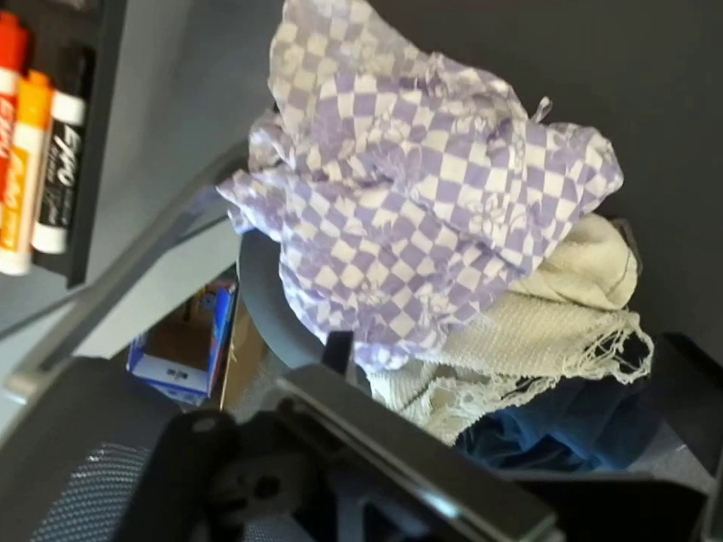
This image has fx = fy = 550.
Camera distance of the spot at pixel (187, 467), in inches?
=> The camera is 3.7 inches from the spot at pixel (187, 467).
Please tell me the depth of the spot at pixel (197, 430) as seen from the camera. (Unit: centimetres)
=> It's 10.4 centimetres away.
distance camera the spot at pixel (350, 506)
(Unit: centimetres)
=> Roughly 9.6 centimetres from the viewpoint.
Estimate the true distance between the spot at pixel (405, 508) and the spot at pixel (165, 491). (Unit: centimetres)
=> I'd say 3.8 centimetres.
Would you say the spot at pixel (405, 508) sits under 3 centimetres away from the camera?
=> no
